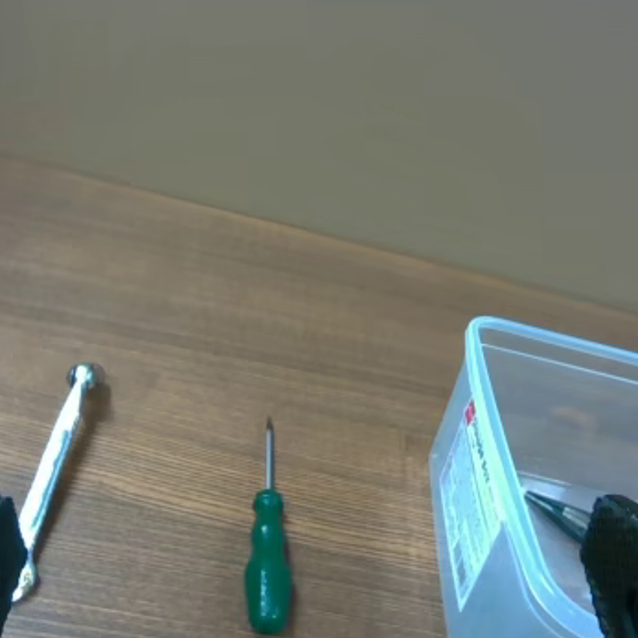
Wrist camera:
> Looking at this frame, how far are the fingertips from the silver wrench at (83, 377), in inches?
Distance is 10.6 in.
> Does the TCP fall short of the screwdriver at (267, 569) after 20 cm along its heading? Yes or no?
no
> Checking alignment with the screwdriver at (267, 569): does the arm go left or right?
Left, that's it.
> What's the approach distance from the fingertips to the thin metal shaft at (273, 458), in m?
The thin metal shaft at (273, 458): 0.196 m.
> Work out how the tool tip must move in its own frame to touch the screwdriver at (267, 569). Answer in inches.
In the end effector's own frame, reaching the screwdriver at (267, 569) takes a move of 0.7 in left, 5.7 in down and 4.5 in forward.
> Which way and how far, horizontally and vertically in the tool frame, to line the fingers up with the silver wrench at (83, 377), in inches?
The sideways and vertical offset from the gripper's axis to the silver wrench at (83, 377) is 5.0 in left and 4.2 in down.
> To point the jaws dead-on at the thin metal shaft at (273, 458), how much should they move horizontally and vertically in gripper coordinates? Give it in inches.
The sideways and vertical offset from the gripper's axis to the thin metal shaft at (273, 458) is 0.8 in left and 5.9 in down.
